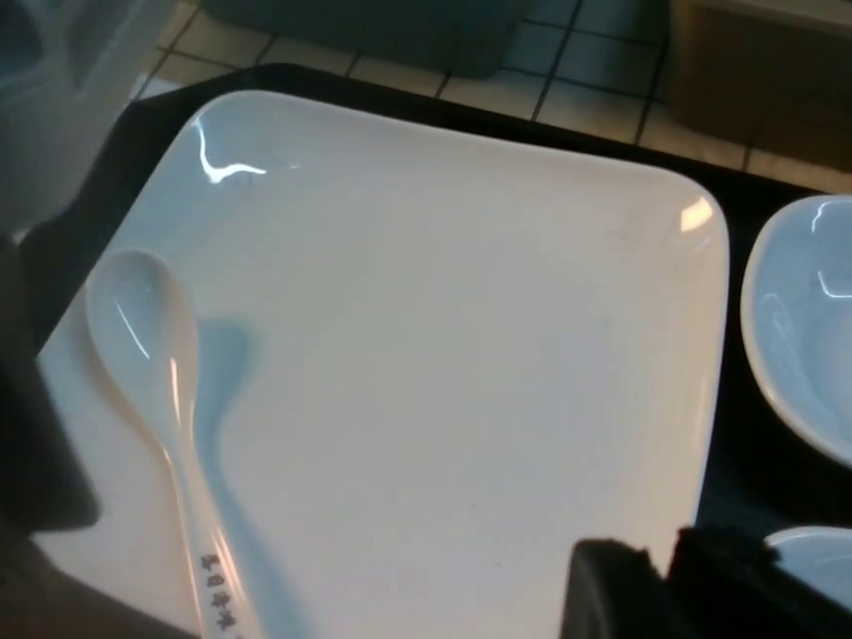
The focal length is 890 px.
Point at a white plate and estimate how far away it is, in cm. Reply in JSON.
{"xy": [454, 282], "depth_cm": 37.7}
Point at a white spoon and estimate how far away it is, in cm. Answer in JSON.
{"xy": [142, 324], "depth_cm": 37.0}
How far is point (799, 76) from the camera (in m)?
0.359
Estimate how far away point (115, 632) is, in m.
0.307
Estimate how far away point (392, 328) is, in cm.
36.9
